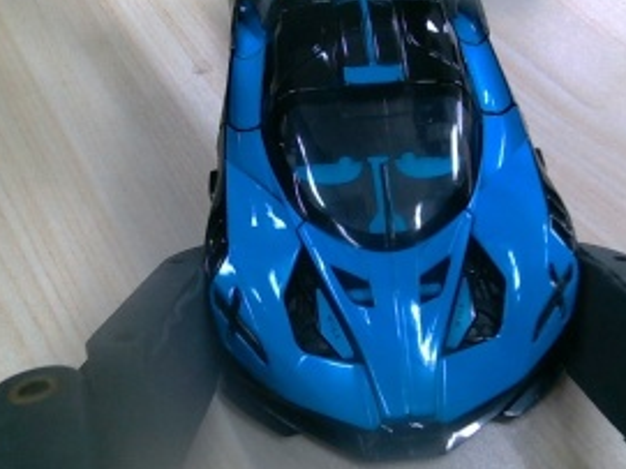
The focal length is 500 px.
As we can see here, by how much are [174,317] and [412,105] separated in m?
0.060

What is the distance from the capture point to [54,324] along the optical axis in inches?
4.40

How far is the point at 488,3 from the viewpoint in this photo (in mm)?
161

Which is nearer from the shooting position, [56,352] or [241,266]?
[241,266]

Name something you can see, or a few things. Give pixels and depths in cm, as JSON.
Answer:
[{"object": "blue toy car", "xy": [379, 202], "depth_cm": 9.3}]

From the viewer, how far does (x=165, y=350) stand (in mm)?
67

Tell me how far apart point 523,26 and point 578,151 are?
0.051 m

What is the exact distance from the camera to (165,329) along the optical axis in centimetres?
6.8

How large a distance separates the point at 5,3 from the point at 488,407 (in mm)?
195

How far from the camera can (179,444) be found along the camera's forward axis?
7.3 centimetres

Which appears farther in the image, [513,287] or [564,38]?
[564,38]

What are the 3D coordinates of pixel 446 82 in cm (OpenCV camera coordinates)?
(2.7, -3.1, 10.0)

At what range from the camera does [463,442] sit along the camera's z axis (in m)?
0.085

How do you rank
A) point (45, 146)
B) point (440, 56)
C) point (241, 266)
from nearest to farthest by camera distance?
1. point (241, 266)
2. point (440, 56)
3. point (45, 146)

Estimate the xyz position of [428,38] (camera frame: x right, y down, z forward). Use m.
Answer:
(0.024, -0.040, 0.102)

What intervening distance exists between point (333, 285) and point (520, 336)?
33 mm

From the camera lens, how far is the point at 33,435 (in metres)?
0.054

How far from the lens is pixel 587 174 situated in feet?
0.401
